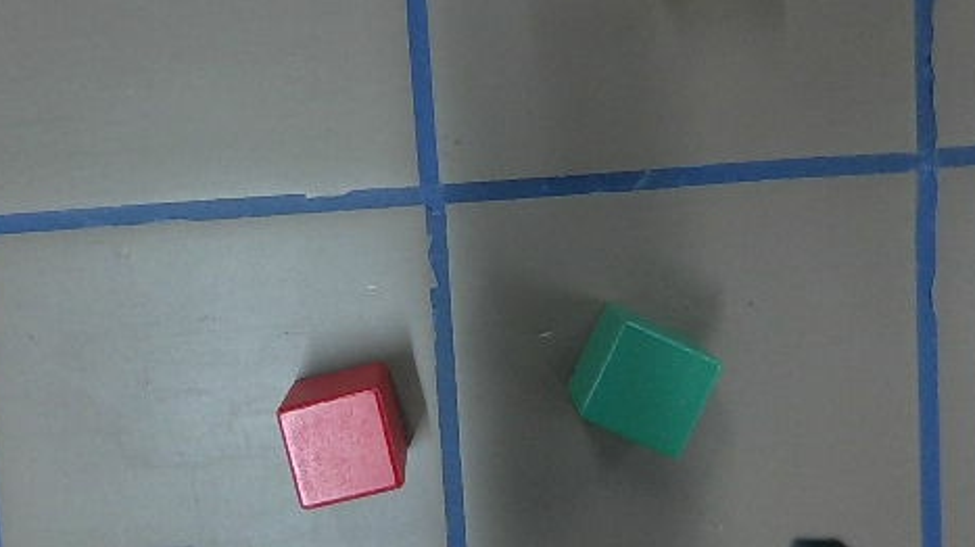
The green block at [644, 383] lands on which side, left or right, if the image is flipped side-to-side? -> Left
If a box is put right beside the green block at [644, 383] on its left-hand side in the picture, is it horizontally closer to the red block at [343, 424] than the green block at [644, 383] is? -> Yes
